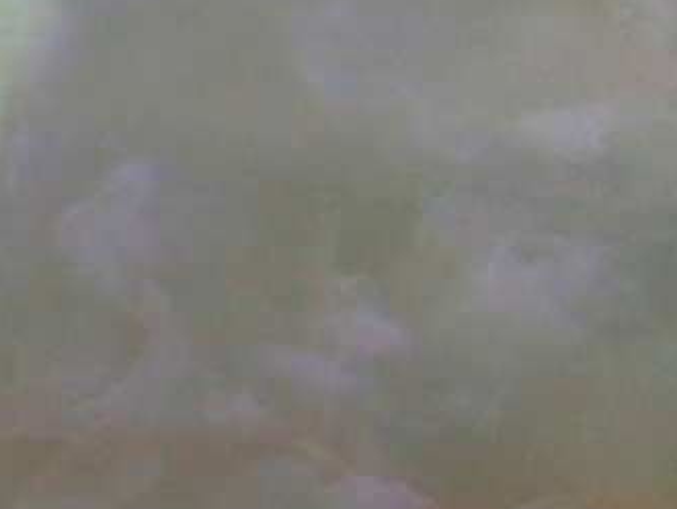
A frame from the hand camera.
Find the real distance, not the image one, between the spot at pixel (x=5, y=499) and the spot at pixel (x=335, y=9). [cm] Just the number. 7
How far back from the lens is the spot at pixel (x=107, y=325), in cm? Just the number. 9
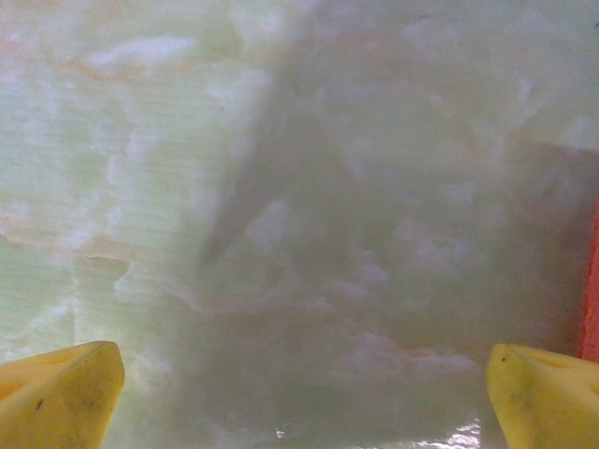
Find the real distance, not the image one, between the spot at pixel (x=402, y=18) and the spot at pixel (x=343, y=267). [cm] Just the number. 7
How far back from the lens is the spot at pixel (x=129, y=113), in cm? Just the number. 11
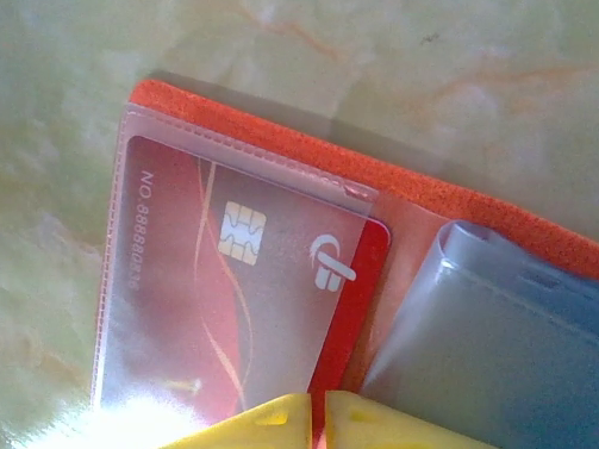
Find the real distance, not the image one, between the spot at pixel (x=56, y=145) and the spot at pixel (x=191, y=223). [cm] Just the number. 4
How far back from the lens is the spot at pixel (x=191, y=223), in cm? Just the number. 10
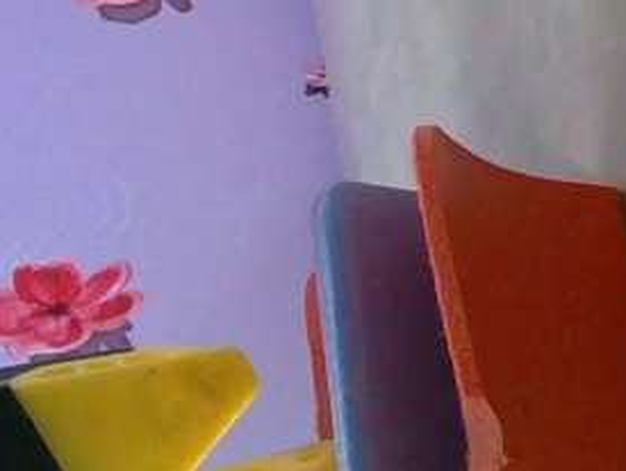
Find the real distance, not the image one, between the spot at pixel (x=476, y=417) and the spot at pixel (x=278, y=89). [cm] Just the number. 67
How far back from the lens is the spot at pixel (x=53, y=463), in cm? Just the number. 25
